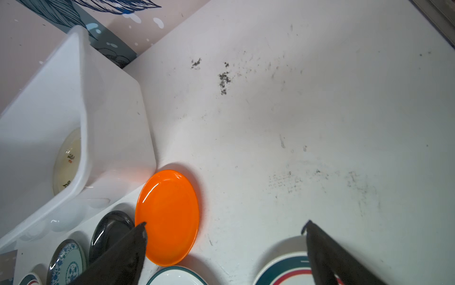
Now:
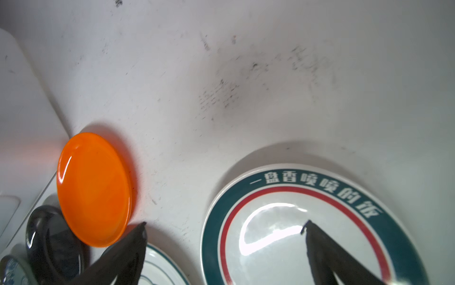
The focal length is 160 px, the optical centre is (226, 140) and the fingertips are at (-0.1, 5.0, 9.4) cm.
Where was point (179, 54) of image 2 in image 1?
[260, 142]
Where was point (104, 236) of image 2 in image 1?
[162, 256]
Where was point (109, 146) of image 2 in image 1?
[189, 187]
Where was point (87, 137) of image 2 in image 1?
[174, 174]
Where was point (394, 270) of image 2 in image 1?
out of view
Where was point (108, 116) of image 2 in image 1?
[192, 163]
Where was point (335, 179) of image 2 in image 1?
out of view
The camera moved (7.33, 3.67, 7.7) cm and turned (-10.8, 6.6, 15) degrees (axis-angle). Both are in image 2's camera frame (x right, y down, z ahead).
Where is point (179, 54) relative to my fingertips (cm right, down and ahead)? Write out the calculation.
Same point in image 1: (260, 142)
Lens distortion: small
Without the rotation = (260, 142) rotated by (10.8, -6.6, -15) degrees = (237, 106)
Shift in x = 237 - 179 = 58 px
Pixels from centre = 237 - 226 = 11 px
Depth = (focal length × move right - pixels from centre × move ahead) / shift = (160 × 7.33 - 11 × 7.7) / 58 = (1172.8 - 84.7) / 58 = 1088.1 / 58 = 18.8 cm
Right of the camera ≈ -5.6 cm
Down from the camera ≈ -9.4 cm
From the fingertips = (right, down, depth) - fingertips = (-5.6, -9.4, 18.8) - (-0.1, 5.0, 9.4) = (-5.5, -14.4, 9.4) cm
Between the fingers? no
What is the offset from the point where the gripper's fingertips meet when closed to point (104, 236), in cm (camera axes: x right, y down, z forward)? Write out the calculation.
Same point in image 1: (162, 256)
Lens distortion: small
Without the rotation = (162, 256) rotated by (10.8, -6.6, -15) degrees = (175, 232)
Shift in x = 175 - 104 = 71 px
Pixels from centre = 175 - 226 = -51 px
Depth = (focal length × move right - pixels from centre × move ahead) / shift = (160 × 7.33 - (-51) × 7.7) / 71 = (1172.8 - (-392.7)) / 71 = 1565.5 / 71 = 22.0 cm
Right of the camera ≈ -17.0 cm
Down from the camera ≈ 12.5 cm
From the fingertips = (right, down, depth) - fingertips = (-17.0, 12.5, 22.0) - (-0.1, 5.0, 9.4) = (-16.9, 7.5, 12.6) cm
Between the fingers? no
